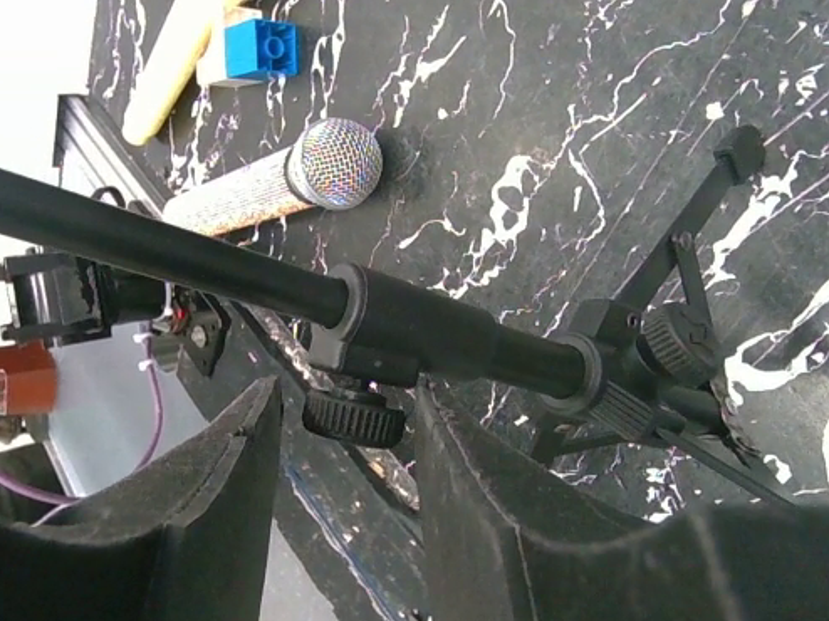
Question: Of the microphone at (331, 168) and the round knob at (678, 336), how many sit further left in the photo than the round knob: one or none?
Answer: One.

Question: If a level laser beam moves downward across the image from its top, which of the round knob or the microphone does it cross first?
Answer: The microphone.

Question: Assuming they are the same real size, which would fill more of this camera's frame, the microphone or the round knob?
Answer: The round knob.

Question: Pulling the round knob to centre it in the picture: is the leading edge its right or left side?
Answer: Left.

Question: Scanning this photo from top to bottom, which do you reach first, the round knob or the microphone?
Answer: The microphone.

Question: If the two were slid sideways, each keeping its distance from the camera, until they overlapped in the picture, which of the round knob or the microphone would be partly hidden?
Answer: The microphone.

